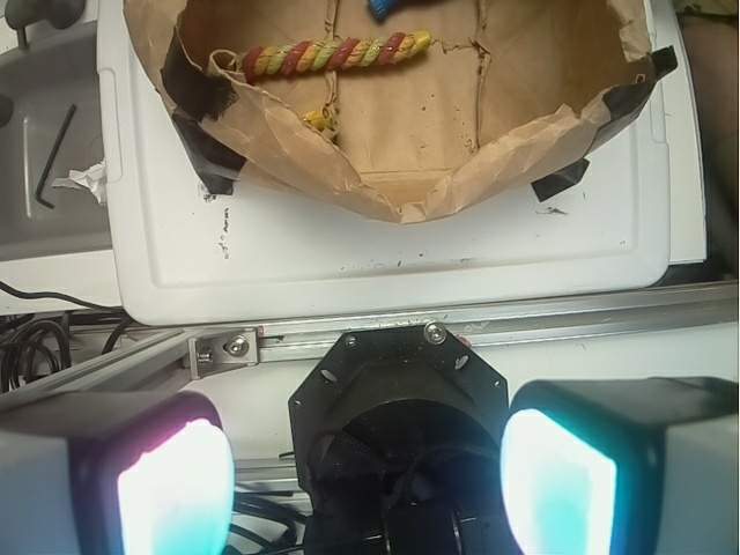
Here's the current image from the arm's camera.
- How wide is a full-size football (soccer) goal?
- About 7.32 metres
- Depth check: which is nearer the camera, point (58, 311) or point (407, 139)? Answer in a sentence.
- Pretty sure it's point (407, 139).
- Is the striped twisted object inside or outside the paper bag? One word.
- Inside
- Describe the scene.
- An open brown paper bag with black tape on it sits on a white plastic surface, with a twisted, multicoloured stick-like object and a few other bits visible. Metal rails and a black mount run below it, and two brightly lit gripper fingers show at the bottom. Black cables and part of a grey tray are on the left.
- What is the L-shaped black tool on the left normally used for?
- Turning hex socket screws
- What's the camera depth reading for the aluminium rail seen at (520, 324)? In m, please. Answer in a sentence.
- It's 0.286 metres away.
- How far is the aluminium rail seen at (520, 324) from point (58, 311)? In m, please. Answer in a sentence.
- My estimate is 0.385 metres.
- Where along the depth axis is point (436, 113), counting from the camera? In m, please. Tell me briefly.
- 0.265 metres or so.
